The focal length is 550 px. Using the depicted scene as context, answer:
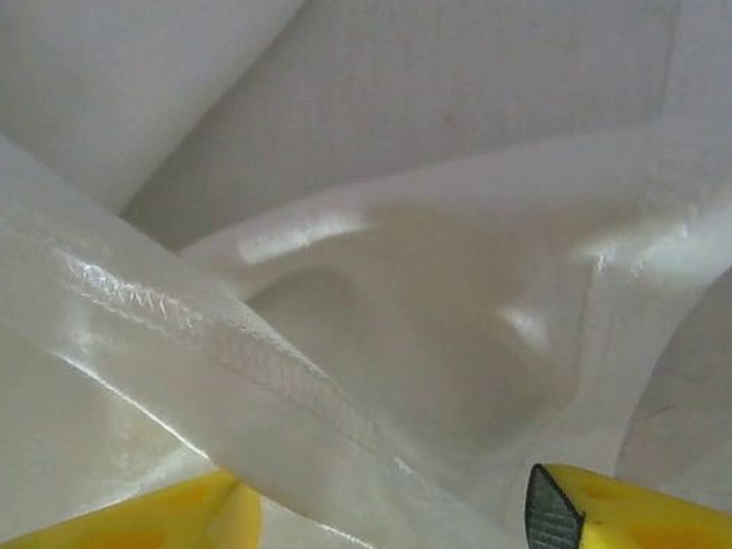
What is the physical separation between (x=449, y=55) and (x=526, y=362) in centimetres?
5.4

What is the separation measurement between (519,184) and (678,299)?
1.39 inches

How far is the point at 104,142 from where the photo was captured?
0.097 metres

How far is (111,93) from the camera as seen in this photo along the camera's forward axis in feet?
0.310

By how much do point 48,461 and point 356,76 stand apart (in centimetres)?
9.7

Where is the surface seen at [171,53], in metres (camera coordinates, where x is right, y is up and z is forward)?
(-0.032, 0.036, 0.092)

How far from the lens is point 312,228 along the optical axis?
0.305 ft

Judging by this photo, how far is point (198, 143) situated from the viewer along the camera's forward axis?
0.096m

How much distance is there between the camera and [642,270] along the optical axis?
3.44 inches

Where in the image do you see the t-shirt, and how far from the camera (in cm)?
(405, 301), 9.7 cm

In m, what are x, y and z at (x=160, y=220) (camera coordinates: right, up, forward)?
(-0.037, 0.010, 0.100)

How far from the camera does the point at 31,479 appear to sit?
114 mm

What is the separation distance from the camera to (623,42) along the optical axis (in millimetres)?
84

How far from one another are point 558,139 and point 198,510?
0.078 meters

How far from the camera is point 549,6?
84mm
